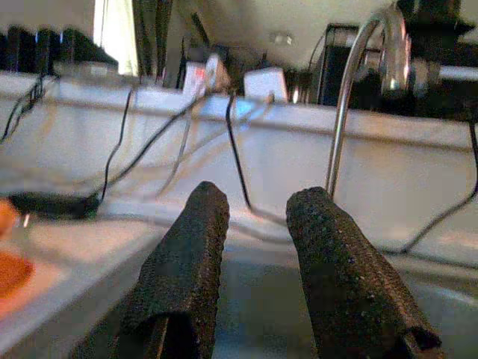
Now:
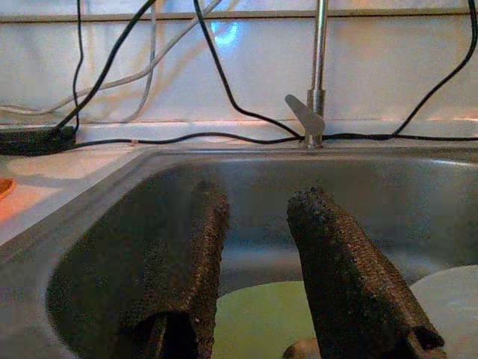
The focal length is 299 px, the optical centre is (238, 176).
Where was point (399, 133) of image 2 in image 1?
[408, 251]
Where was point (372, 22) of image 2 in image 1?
[386, 145]
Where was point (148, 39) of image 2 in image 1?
[181, 132]
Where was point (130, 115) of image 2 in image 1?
[152, 194]
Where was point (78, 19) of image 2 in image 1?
[125, 108]
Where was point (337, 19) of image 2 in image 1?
[354, 139]
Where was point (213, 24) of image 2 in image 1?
[241, 128]
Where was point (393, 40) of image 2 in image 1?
[405, 163]
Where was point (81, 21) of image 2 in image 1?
[128, 111]
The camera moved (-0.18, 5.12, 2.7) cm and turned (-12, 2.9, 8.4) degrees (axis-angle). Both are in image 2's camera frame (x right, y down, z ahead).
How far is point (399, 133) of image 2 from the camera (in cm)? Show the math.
Match in image 1: (408, 251)
Lens distortion: small
With the camera's turn undone = (408, 251) rotated by (12, -2.9, -8.4) degrees = (389, 163)
Disparity in y = 163 - 133 = 30 px
Pixels from centre = 163 - 176 = -13 px
Depth = (focal length * move down - pixels from centre * move ahead) / disparity = (299 * 5.12 - (-13) * 2.7) / 30 = (1530.88 - (-35.1)) / 30 = 1565.98 / 30 = 52.2 cm
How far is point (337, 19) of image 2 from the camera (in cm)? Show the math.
Match in image 1: (354, 139)
Lens distortion: small
With the camera's turn undone = (354, 139) rotated by (12, -2.9, -8.4) degrees = (331, 58)
Disparity in y = 58 - 19 = 39 px
Pixels from centre = 58 - 176 = -118 px
Depth = (focal length * move down - pixels from centre * move ahead) / disparity = (299 * 5.12 - (-118) * 2.7) / 39 = (1530.88 - (-318.6)) / 39 = 1849.48 / 39 = 47.4 cm
